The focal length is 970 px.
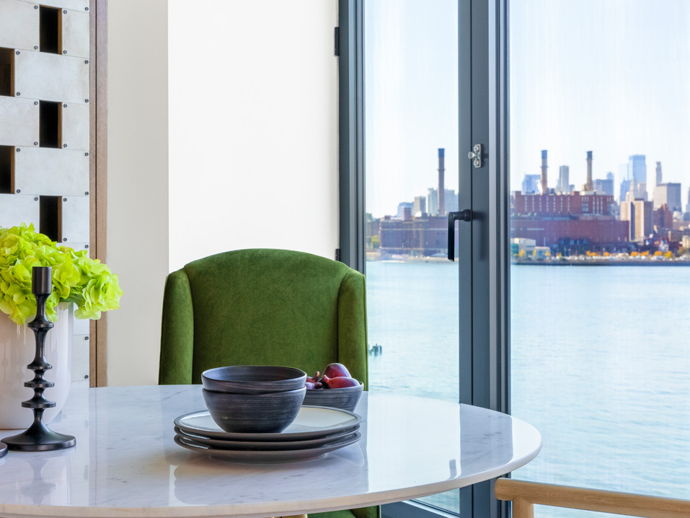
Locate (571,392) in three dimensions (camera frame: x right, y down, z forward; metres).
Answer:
(0.59, 0.35, 2.57)

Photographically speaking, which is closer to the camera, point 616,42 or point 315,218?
point 616,42

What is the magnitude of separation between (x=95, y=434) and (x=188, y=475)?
340 millimetres

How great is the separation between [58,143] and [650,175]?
166 cm

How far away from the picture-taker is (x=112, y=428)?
163 cm

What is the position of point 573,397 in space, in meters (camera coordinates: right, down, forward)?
(0.59, 0.36, 2.56)

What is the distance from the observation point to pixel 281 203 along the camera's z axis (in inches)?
129

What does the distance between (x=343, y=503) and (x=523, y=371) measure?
1.62m

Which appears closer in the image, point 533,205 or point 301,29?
point 533,205

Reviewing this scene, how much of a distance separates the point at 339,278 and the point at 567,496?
40.3 inches

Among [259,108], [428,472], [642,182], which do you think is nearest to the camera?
[428,472]

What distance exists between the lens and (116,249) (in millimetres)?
3326

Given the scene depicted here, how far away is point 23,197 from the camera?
2743 mm

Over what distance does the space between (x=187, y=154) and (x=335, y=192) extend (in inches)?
22.8

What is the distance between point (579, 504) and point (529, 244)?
121 centimetres

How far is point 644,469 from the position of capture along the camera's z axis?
2382mm

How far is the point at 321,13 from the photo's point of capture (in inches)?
132

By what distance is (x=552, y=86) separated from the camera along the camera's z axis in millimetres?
2595

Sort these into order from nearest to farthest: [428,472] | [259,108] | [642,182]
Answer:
[428,472] < [642,182] < [259,108]

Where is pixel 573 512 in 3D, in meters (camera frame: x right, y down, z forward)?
(0.59, 0.65, 2.53)

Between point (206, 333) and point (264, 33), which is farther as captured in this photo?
point (264, 33)

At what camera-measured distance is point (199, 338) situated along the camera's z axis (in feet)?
8.08

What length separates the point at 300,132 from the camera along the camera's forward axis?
130 inches
